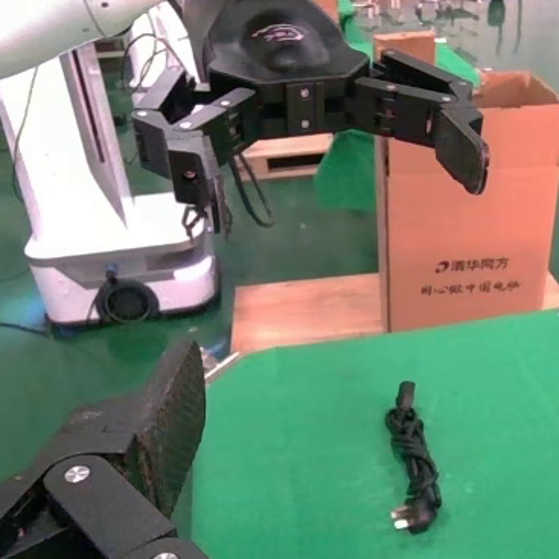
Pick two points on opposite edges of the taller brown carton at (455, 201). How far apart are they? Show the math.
Real span ≈ 37.7 cm
Edge pixels: (383, 204), (556, 197)
Apparent span = √((556 - 383)² + (204 - 197)²) = 173 px
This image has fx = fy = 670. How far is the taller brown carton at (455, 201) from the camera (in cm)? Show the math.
Distance from the camera = focal length · real span / apparent span = 670 · 37.7 / 173 = 146.0 cm
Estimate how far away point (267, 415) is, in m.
0.827
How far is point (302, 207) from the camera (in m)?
2.797
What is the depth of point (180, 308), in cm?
217.2
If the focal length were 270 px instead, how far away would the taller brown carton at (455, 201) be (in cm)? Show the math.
Distance from the camera = focal length · real span / apparent span = 270 · 37.7 / 173 = 58.8 cm
